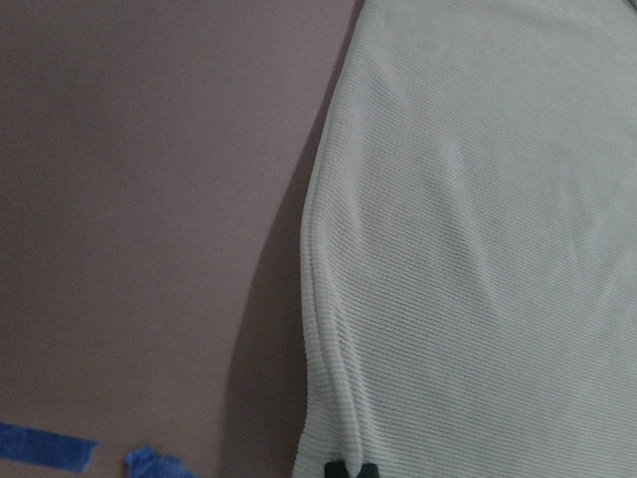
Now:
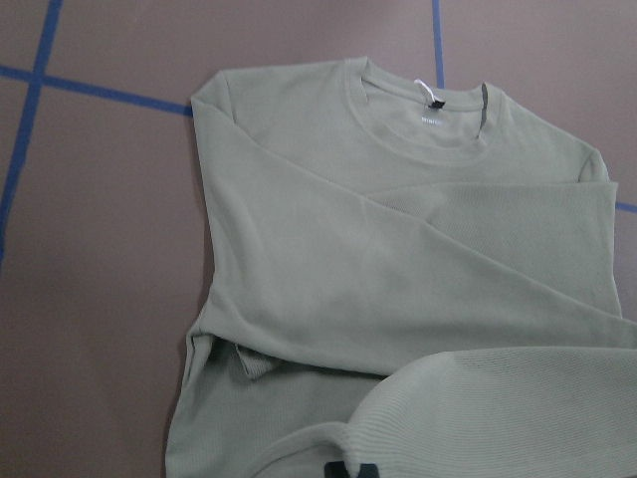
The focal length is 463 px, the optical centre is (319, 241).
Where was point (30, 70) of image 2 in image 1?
out of view
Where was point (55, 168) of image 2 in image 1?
out of view
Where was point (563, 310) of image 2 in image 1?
out of view
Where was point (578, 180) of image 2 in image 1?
out of view
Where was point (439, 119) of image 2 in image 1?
out of view
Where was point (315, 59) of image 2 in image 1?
out of view
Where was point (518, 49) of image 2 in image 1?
out of view
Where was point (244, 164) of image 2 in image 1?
out of view
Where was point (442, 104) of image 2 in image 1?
out of view
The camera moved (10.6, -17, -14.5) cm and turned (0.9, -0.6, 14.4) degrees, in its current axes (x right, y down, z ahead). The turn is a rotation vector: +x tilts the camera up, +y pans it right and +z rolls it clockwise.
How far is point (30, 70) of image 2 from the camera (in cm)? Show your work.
In image 1: out of view, so can't triangulate
Depth ≈ 38.4 cm
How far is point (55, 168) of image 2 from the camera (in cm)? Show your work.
In image 1: out of view, so can't triangulate
Depth ≈ 37.1 cm
